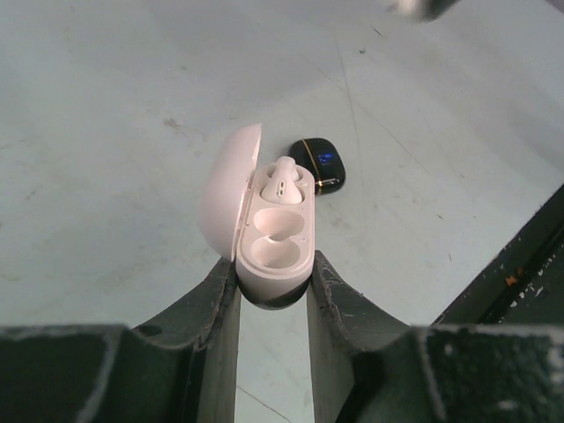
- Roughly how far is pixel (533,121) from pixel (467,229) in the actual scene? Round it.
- 0.19 metres
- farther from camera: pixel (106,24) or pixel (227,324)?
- pixel (106,24)
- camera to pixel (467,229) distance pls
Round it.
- 0.34 metres
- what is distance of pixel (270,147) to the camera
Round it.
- 0.34 metres
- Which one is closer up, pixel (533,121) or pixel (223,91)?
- pixel (223,91)
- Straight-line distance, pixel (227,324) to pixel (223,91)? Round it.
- 0.31 metres
